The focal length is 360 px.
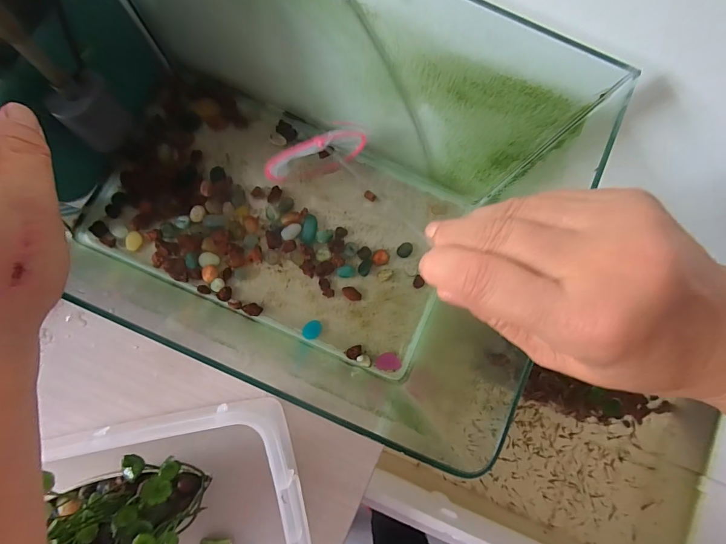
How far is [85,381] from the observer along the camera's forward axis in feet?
1.289

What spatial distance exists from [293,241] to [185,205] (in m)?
0.130

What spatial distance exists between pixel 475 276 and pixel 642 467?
0.746 metres

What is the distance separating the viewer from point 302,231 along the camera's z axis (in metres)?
0.415

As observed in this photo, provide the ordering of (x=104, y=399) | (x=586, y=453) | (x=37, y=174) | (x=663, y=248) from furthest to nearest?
(x=586, y=453), (x=104, y=399), (x=37, y=174), (x=663, y=248)

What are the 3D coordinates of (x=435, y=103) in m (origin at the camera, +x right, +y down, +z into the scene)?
(0.059, -0.137, 0.290)

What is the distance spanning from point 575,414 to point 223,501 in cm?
56.2

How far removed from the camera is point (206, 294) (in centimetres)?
39.6

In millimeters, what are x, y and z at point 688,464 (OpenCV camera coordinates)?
(513, 304, 564)

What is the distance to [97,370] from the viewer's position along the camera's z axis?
0.397m

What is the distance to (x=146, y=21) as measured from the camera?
1.184ft

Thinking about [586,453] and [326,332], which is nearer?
[326,332]

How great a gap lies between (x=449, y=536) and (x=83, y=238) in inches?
21.92

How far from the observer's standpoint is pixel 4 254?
0.140 meters

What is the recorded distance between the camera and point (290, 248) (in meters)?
0.414

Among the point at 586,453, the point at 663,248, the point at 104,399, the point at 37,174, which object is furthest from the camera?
the point at 586,453

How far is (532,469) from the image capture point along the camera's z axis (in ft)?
1.773

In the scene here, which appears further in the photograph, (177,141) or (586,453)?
(586,453)

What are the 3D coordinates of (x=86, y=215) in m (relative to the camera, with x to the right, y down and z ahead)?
(-0.307, -0.063, 0.397)

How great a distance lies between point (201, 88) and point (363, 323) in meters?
0.346

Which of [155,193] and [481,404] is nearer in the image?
[155,193]

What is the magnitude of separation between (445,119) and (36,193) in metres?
0.275

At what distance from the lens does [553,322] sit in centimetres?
12.0
